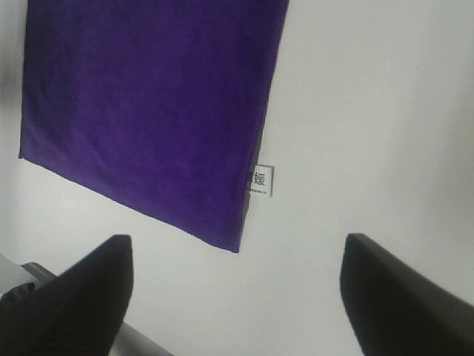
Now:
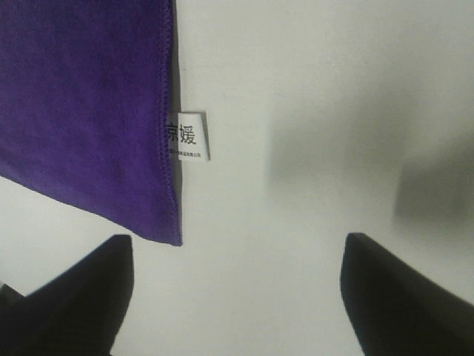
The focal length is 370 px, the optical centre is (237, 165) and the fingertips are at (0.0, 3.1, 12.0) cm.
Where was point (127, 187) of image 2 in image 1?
[205, 208]
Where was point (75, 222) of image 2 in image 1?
[153, 229]
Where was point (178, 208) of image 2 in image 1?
[241, 226]
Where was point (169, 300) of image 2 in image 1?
[218, 293]
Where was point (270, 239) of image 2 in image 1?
[303, 251]
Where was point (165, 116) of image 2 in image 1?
[248, 166]
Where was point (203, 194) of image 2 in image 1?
[262, 218]
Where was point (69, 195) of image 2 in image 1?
[154, 210]
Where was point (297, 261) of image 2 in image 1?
[319, 267]
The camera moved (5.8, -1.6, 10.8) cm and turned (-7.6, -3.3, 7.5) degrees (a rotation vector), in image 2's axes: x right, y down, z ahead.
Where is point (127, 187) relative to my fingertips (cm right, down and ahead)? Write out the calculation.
Same point in image 1: (205, 208)
Lens distortion: small
Corrected for the turn = (205, 208) rotated by (7.6, 3.3, -7.5) degrees = (229, 161)
Disparity in x = 229 − 127 = 102 px
Pixels from centre = 229 − 237 = -8 px
Depth = (focal length × move right − pixels from centre × move ahead) / disparity = (370 × 5.8 − (-8) × 10.8) / 102 = (2146 − (-86.4)) / 102 = 2232.4 / 102 = 21.9 cm
Right of the camera = (x − centre x) × depth / focal length = (127 − 237) × 21.9 / 370 = -6.5 cm
Down from the camera = (y − centre y) × depth / focal length = (187 − 165) × 21.9 / 370 = 1.3 cm
Offset = (right, down, depth) − fingertips = (-6.5, 1.3, 21.9) − (0.0, 3.1, 12.0) = (-6.5, -1.8, 9.9) cm
Between the fingers? no
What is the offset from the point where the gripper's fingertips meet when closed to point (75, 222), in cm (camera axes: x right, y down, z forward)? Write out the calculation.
Same point in image 1: (153, 229)
Lens distortion: small
Corrected for the turn = (153, 229) rotated by (7.6, 3.3, -7.5) degrees = (182, 188)
Disparity in x = 182 − 75 = 107 px
Pixels from centre = 182 − 237 = -55 px
Depth = (focal length × move right − pixels from centre × move ahead) / disparity = (370 × 5.8 − (-55) × 10.8) / 107 = (2146 − (-594)) / 107 = 2740 / 107 = 25.6 cm
Right of the camera = (x − centre x) × depth / focal length = (75 − 237) × 25.6 / 370 = -11.2 cm
Down from the camera = (y − centre y) × depth / focal length = (222 − 165) × 25.6 / 370 = 3.9 cm
Offset = (right, down, depth) − fingertips = (-11.2, 3.9, 25.6) − (0.0, 3.1, 12.0) = (-11.2, 0.8, 13.6) cm
Between the fingers? no
